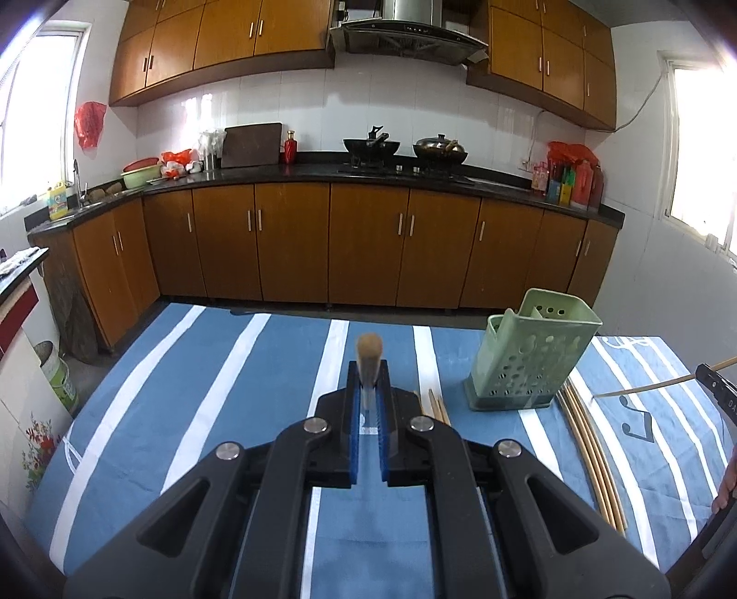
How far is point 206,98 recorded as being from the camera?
1.383m

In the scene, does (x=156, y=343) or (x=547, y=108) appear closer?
(x=156, y=343)

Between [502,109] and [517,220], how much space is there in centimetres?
92.6

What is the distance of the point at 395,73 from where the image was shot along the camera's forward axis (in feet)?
4.571

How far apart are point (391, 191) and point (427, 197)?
0.590 ft

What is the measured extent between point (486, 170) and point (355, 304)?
1.304m

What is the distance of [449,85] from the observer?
1.429m

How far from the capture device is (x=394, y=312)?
1.655 metres

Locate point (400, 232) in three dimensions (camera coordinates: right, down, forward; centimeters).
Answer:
(16.5, -34.0, 138.9)

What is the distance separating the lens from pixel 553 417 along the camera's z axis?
29.7cm

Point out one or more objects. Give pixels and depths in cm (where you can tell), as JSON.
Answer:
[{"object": "wooden chopstick", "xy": [369, 351]}, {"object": "green perforated utensil holder", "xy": [529, 355], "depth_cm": 26.5}]

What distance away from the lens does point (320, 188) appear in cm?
126.0

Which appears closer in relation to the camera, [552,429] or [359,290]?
[552,429]

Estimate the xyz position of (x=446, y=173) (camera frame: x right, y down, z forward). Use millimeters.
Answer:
(453, -727, 1466)

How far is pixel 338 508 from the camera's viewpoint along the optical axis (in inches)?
8.03

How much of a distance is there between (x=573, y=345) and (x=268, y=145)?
74.51 inches

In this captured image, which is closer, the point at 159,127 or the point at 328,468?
the point at 328,468

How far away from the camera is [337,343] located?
16.04 inches
